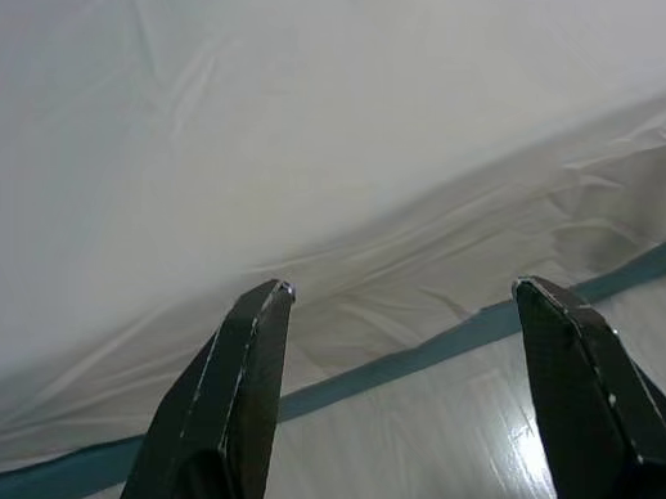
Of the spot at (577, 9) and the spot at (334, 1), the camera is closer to the spot at (577, 9).
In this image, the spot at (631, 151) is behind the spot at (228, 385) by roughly 27.4 centimetres.
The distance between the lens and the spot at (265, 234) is 36.1 centimetres.
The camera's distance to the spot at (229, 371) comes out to 7.8 centimetres.
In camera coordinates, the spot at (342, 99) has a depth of 38.5 centimetres.
